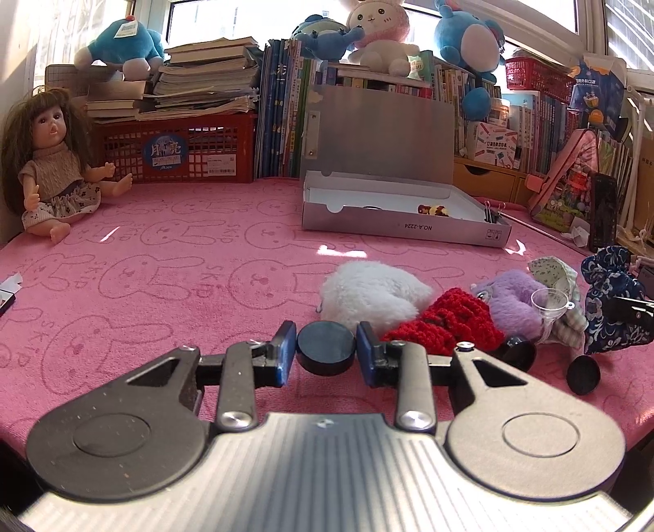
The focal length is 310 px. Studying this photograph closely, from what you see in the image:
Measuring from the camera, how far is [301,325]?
0.726ft

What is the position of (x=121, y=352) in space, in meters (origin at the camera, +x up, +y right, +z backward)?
(-0.065, -0.140, -0.167)

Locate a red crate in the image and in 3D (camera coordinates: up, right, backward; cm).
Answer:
[176,149], at (21.8, -30.4, -53.8)

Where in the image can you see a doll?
[49,163]

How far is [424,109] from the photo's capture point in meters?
0.565

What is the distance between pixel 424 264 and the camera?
1.068 ft

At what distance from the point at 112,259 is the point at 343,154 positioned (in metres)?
0.452

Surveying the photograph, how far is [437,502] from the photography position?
0.036 m

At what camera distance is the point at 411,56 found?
0.596 m

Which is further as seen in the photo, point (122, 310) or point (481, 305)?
point (122, 310)

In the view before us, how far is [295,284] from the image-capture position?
0.269 metres

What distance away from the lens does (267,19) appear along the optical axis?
63.5cm

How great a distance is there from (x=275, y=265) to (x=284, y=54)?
1.454ft

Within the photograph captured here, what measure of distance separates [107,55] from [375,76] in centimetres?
56.3

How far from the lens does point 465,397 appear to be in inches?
2.87

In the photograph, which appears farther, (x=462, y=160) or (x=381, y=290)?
(x=462, y=160)

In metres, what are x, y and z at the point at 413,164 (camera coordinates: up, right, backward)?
(0.188, 0.176, -0.587)

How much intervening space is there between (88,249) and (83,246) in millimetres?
15

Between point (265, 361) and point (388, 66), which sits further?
point (388, 66)
